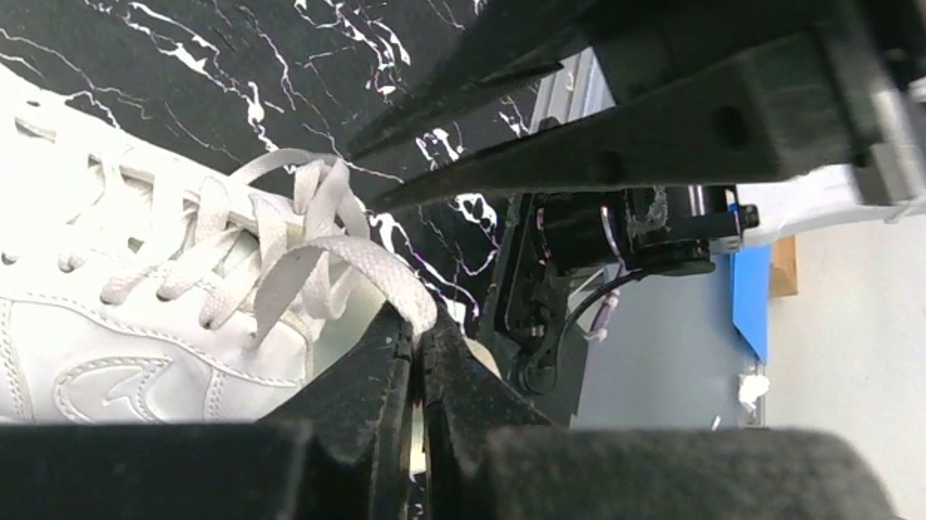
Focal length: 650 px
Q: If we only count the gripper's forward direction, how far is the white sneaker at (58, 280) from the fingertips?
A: Roughly 0.015 m.
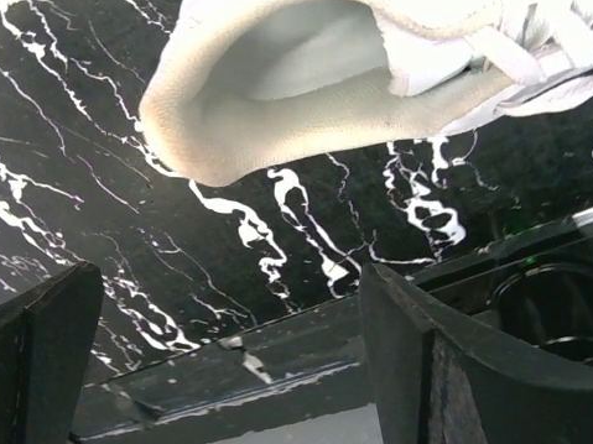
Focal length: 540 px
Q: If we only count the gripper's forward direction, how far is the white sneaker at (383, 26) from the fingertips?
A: Roughly 0.060 m.
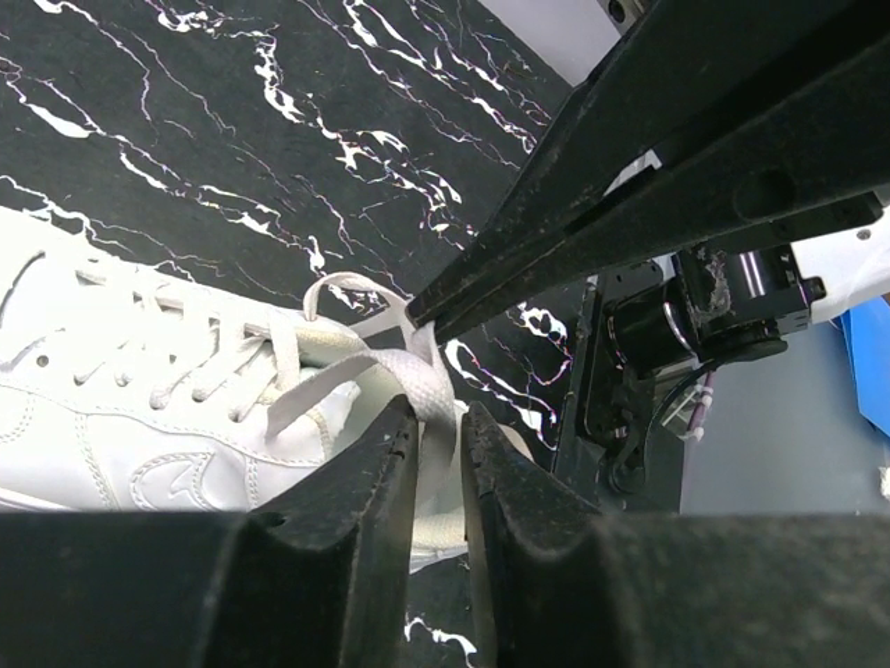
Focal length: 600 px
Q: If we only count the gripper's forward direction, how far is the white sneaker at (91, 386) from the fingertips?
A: Roughly 0.031 m.
